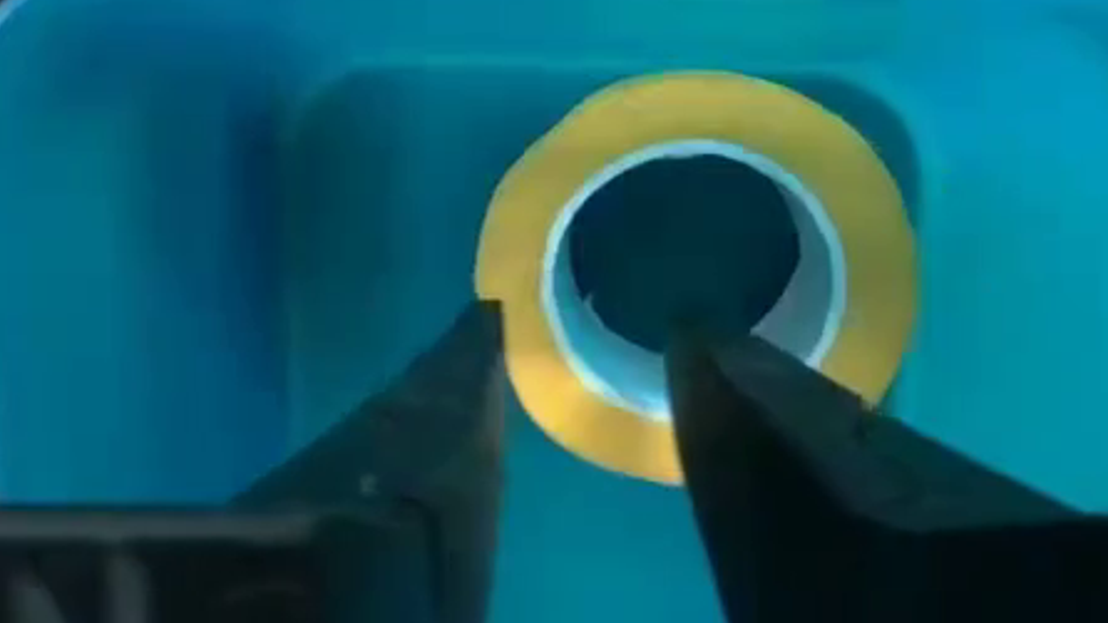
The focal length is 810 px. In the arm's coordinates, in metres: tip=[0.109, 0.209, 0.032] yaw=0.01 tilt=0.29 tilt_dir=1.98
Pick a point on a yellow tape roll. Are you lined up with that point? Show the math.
Yellow tape roll: at (706, 130)
Where the gripper would land: (586, 332)
Offset right in the image ≈ 0.016 m
Offset up in the image ≈ 0.030 m
Image right, in the arm's axes = (cos(yaw), sin(yaw)) = (cos(0.01), sin(0.01)) = (1.000, 0.010)
Image up, in the arm's axes = (-sin(yaw), cos(yaw)) = (-0.010, 1.000)
Move = offset right × image right + offset up × image up = 0.016 × (1.000, 0.010) + 0.030 × (-0.010, 1.000) = (0.016, 0.030) m
Target = tip + move = (0.109, 0.209) + (0.016, 0.030) = (0.125, 0.239) m
Length of the move = √(0.016² + 0.030²) = 0.034 m
Lined up (within 0.02 m)? 0.034 ≥ 0.02, so no
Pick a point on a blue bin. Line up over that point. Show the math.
Blue bin: at (135, 204)
Where the gripper would land: (586, 332)
Offset right in the image ≈ -0.062 m
Offset up in the image ≈ 0.020 m
Image right, in the arm's axes = (cos(yaw), sin(yaw)) = (cos(0.01), sin(0.01)) = (1.000, 0.010)
Image up, in the arm's axes = (-sin(yaw), cos(yaw)) = (-0.010, 1.000)
Move = offset right × image right + offset up × image up = -0.062 × (1.000, 0.010) + 0.020 × (-0.010, 1.000) = (-0.062, 0.019) m
Target = tip + move = (0.109, 0.209) + (-0.062, 0.019) = (0.047, 0.228) m
Length of the move = √((-0.062)² + 0.019²) = 0.065 m
Lined up before moving (within 0.02 m)? 0.065 ≥ 0.02, so no
